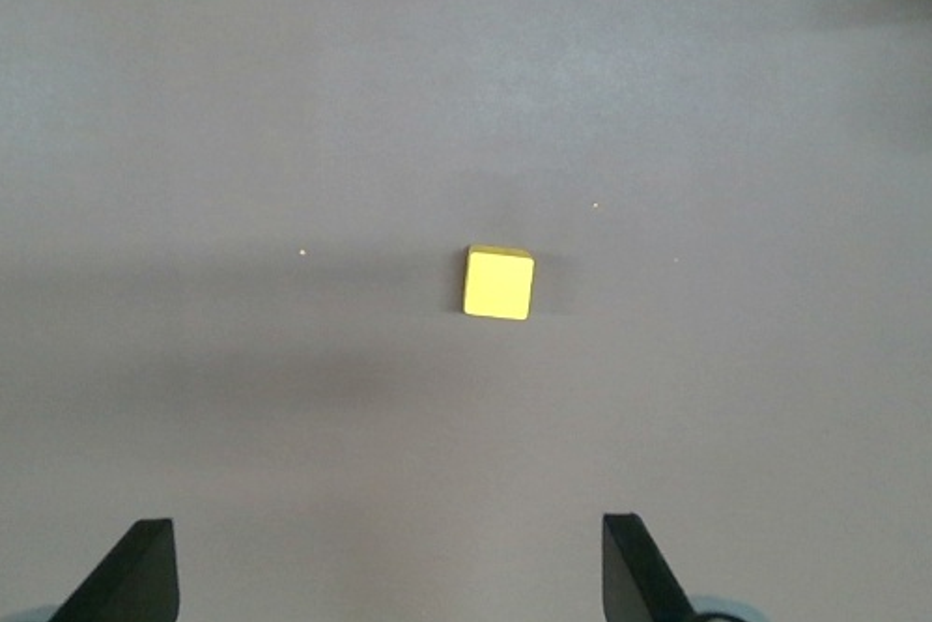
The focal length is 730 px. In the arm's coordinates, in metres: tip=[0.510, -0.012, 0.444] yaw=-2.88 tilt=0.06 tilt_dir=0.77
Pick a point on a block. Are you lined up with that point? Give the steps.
Block: at (497, 281)
Going straight down, the gripper lands at: (448, 259)
Gap right in the picture ≈ 0.040 m
Gap up in the picture ≈ -0.012 m
Picture right, in the arm's axes = (cos(yaw), sin(yaw)) = (cos(-2.88), sin(-2.88)) = (-0.966, -0.259)
Picture up, in the arm's axes = (-sin(yaw), cos(yaw)) = (0.259, -0.966)
Move = gap right × picture right + gap up × picture up = 0.040 × (-0.966, -0.259) + (-0.012) × (0.259, -0.966) = (-0.042, 0.001) m
Target = tip + move = (0.510, -0.012) + (-0.042, 0.001) = (0.468, -0.011) m
Distance to move = √((-0.042)² + 0.001²) = 0.042 m
Lined up (within 0.02 m)? 0.042 ≥ 0.02, so no
